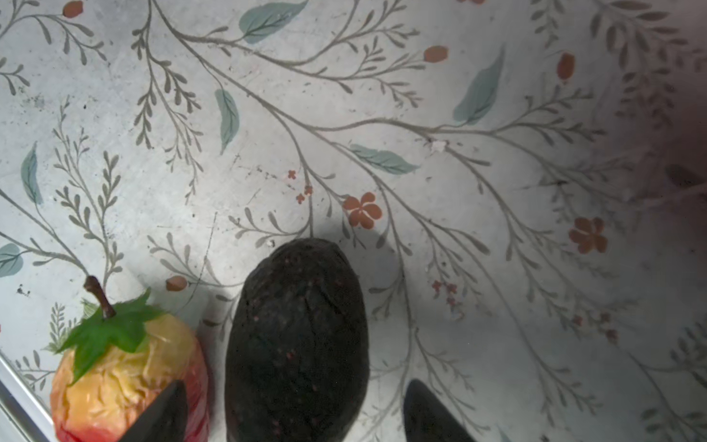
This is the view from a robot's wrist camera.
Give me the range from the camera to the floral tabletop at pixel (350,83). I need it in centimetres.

It's 13.9 cm away.

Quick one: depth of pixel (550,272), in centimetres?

Maybe 14.6 cm.

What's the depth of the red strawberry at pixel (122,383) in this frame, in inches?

Its depth is about 3.8 in.

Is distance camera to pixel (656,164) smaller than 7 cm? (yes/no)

no

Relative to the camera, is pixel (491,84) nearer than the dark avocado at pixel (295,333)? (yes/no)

no

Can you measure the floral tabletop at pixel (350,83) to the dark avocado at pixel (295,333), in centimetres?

Roughly 9.7 cm.

